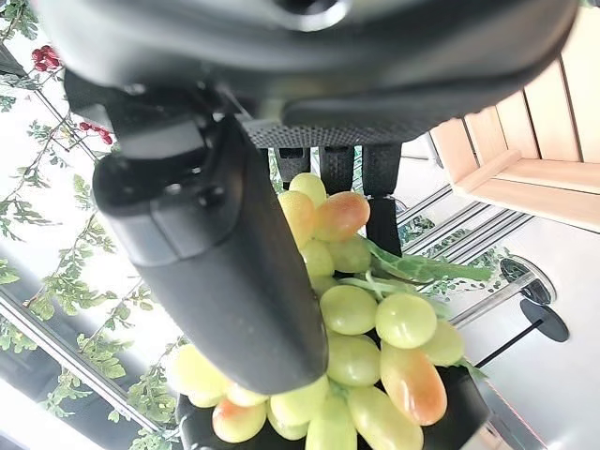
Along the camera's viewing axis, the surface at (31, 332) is 33.8in out.
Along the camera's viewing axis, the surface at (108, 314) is 37.4in out.
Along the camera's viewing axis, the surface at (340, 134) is 3.4in out.
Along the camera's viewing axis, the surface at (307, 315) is 3.1in out.
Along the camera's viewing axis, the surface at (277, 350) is 2.8in out.
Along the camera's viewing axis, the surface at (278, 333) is 2.7in out.
